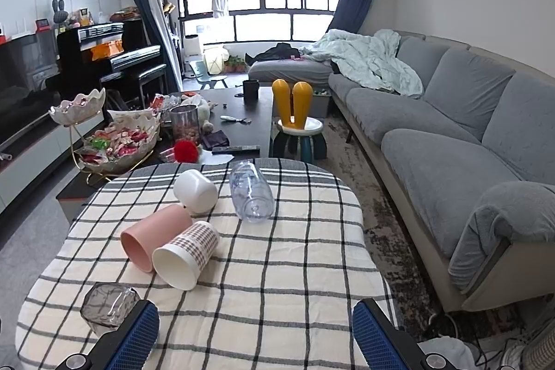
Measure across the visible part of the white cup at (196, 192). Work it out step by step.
Actual size ≈ 8.5 cm
Opposite edges: (178, 177), (213, 206)
Size in pixels = √((213 − 178)² + (206 − 177)²) = 45 px
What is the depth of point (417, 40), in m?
1.749
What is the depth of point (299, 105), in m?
1.350
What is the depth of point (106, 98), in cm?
209.4
